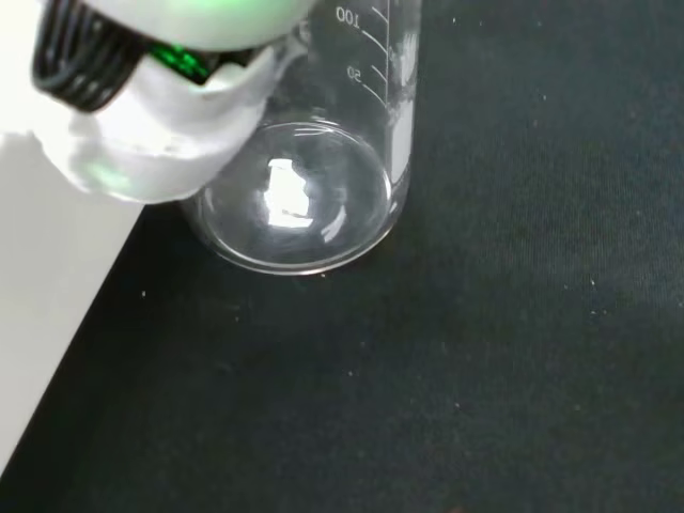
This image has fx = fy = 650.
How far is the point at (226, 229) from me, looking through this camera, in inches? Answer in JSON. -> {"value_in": 7.2}
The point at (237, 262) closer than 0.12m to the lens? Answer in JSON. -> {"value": false}
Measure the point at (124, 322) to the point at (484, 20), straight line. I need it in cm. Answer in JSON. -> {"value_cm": 15.9}
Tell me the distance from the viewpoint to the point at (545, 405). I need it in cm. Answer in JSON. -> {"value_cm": 15.3}
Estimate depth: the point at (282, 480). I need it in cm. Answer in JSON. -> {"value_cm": 14.4}
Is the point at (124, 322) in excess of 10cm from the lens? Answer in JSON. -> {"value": true}
